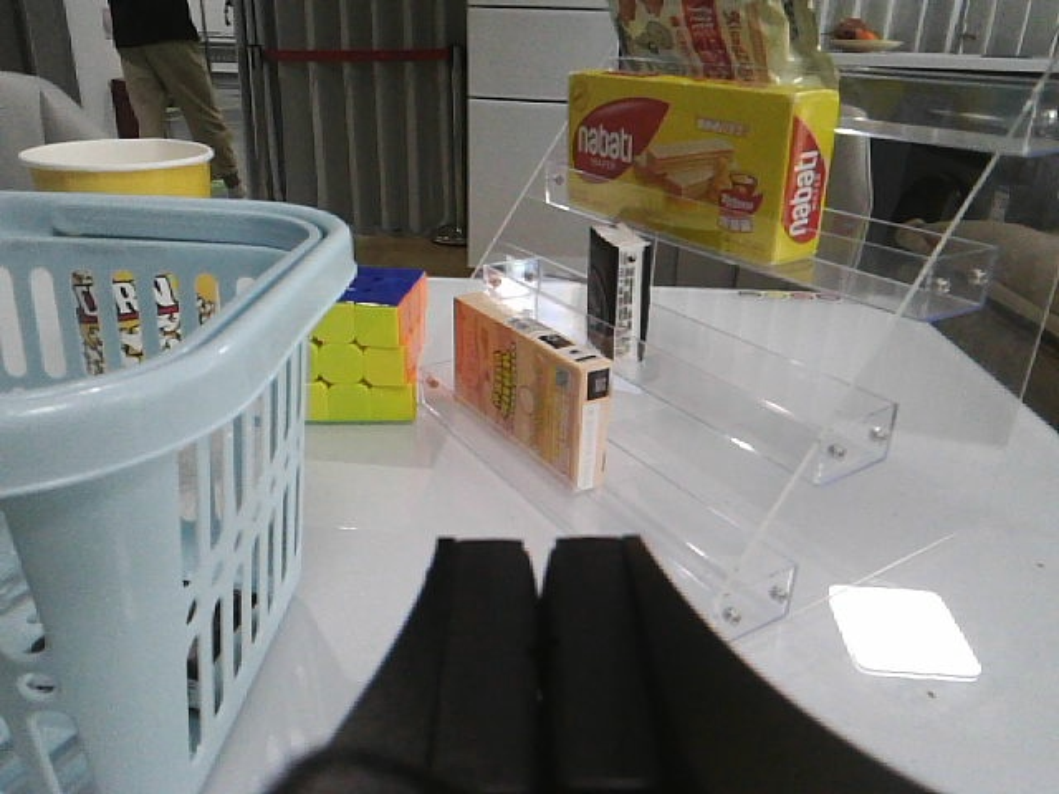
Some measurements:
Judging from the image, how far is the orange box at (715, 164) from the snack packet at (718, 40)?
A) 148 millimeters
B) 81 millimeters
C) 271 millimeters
B

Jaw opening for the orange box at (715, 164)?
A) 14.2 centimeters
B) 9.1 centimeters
B

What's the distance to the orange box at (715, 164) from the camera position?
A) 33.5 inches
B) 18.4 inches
B

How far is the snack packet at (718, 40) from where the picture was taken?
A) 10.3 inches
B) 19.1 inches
B

